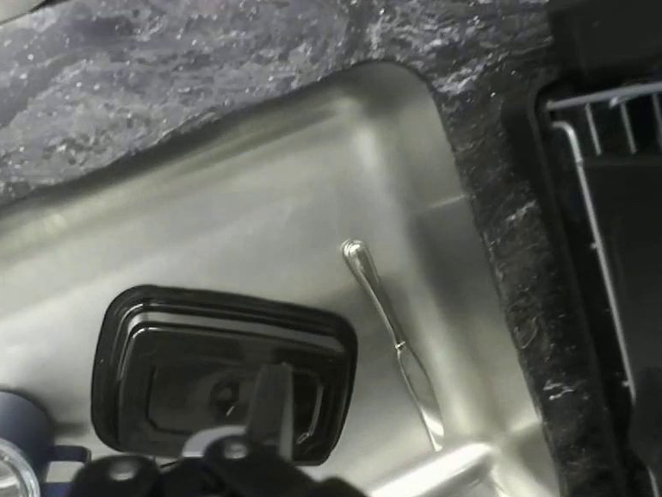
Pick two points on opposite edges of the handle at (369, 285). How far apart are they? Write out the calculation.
Physical size ≈ 11.3 cm
Edges: (350, 239), (397, 349)
Size in the image = √((397 - 350)² + (349 - 239)²) = 120 px
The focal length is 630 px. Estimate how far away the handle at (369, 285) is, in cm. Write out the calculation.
Depth = focal length · physical size / size in the image = 630 · 11.3 / 120 = 59.3 cm
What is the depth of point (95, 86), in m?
0.349
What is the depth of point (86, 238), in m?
0.494
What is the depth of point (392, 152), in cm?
53.0
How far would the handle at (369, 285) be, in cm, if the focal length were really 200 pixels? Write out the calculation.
Depth = focal length · physical size / size in the image = 200 · 11.3 / 120 = 18.8 cm
